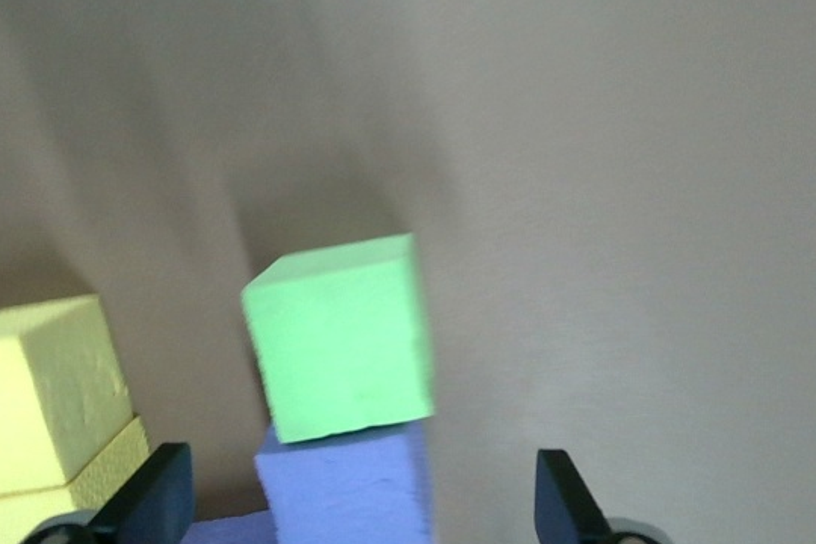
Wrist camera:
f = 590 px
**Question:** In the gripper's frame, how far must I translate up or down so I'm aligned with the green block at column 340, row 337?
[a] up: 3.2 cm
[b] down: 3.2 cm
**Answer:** [a] up: 3.2 cm

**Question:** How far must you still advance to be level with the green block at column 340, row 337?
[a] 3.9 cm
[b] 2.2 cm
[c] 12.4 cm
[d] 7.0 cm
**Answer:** [a] 3.9 cm

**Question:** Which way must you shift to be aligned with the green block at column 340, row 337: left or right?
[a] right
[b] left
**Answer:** [b] left

